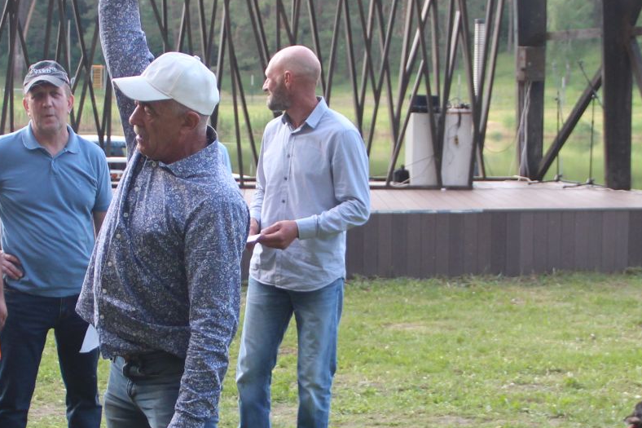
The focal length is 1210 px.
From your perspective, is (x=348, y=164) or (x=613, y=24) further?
(x=613, y=24)

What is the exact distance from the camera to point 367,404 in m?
7.08

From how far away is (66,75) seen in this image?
535 centimetres

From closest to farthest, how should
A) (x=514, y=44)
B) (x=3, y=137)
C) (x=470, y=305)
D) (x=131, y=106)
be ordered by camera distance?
(x=131, y=106) < (x=3, y=137) < (x=470, y=305) < (x=514, y=44)

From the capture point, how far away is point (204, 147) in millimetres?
3400

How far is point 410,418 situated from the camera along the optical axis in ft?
22.4

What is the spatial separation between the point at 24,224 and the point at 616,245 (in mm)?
8933

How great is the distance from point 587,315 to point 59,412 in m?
5.05

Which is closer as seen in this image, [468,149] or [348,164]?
[348,164]

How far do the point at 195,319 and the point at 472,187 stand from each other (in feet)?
38.2

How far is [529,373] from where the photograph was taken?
315 inches

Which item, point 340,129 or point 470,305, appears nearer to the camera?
point 340,129

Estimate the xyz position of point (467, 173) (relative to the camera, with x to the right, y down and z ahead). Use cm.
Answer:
(174, -48, 1455)

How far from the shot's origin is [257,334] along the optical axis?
5295 millimetres

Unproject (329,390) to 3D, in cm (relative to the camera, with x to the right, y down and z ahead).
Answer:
(4, 77, 528)

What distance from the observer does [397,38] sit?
1586 inches

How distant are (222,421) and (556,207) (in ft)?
23.3

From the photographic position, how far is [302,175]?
5.41m

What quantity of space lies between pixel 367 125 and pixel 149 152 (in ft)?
84.5

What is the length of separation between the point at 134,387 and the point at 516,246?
373 inches

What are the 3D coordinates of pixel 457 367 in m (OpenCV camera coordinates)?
(0.91, 1.02, 8.10)

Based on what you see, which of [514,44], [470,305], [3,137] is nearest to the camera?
[3,137]

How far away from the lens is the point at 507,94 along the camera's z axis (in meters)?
44.3
